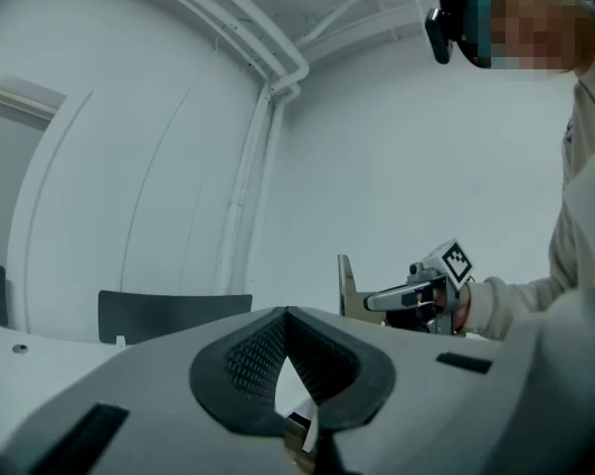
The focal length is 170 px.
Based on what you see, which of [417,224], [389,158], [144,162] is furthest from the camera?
[389,158]

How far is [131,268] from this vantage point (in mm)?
577

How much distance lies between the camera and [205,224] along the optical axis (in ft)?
2.969

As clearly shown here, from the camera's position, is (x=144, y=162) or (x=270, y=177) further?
(x=270, y=177)

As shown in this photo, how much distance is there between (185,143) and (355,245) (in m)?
1.180

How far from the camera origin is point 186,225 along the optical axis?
80.8 centimetres

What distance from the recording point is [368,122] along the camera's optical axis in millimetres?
1118

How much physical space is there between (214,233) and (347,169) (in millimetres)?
999

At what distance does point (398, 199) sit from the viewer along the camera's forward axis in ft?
3.098

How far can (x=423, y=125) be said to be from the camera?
3.022ft

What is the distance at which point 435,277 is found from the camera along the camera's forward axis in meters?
0.216

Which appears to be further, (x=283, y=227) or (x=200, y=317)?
(x=283, y=227)

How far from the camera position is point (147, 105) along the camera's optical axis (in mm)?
540

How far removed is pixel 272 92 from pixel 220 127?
690 mm

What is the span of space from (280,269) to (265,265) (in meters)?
0.113

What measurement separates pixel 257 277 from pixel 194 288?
41.6 centimetres

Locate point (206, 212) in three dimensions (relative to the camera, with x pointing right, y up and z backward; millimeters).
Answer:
(-536, 143, -906)

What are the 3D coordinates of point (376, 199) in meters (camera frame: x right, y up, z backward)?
(0.502, 0.237, -1.010)

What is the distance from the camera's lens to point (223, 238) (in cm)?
96.9

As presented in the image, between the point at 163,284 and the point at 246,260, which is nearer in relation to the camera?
the point at 163,284

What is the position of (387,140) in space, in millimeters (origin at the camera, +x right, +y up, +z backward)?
(653, 685, -1031)

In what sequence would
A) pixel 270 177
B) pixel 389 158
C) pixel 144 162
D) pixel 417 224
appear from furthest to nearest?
pixel 270 177
pixel 389 158
pixel 417 224
pixel 144 162

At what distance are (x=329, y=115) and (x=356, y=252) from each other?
4.011 feet
